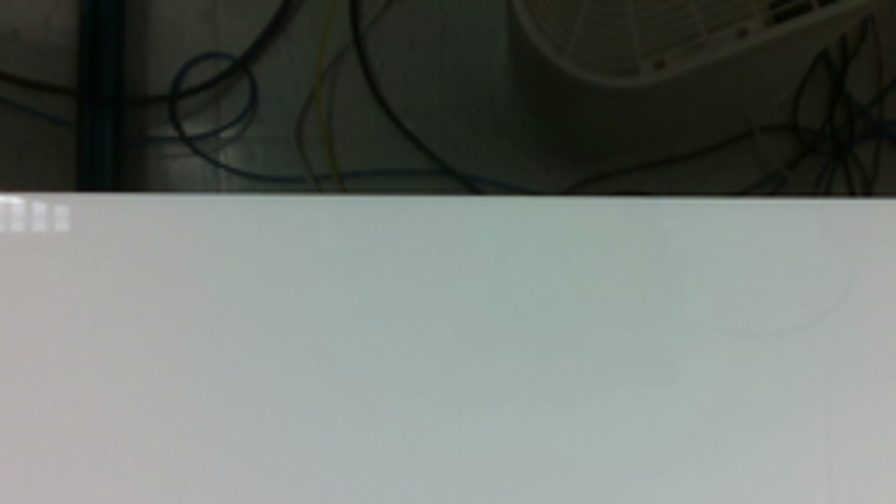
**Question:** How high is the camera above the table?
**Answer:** approximately 45.3 centimetres

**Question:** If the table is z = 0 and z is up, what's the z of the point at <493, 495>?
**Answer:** approximately 0.0 centimetres

